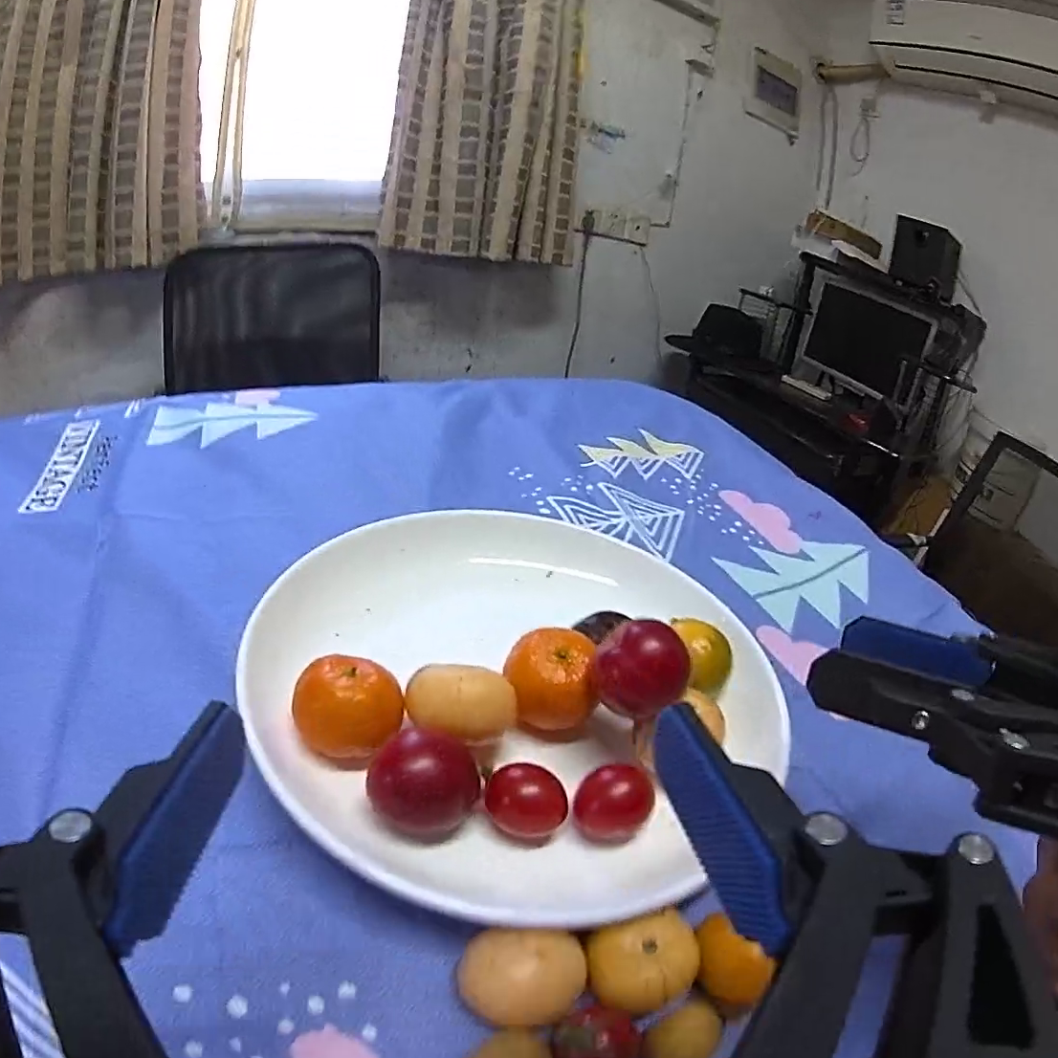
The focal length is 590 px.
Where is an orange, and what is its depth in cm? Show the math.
Pixel: (348, 701)
Edges: (292, 700), (403, 716)
Size in pixels = √((403 - 292)² + (716 - 700)²) = 112 px
Real size ≈ 4.4 cm
Distance = focal length × real size / size in pixels = 590 × 4.4 / 112 = 23.2 cm
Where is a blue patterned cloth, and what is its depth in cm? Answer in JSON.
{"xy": [40, 593], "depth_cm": 29.3}
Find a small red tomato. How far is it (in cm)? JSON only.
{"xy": [614, 801], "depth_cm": 19.6}
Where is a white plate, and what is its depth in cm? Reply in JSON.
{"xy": [454, 584], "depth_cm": 34.1}
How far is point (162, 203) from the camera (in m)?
0.938
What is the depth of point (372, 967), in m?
0.164
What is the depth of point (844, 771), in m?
0.242
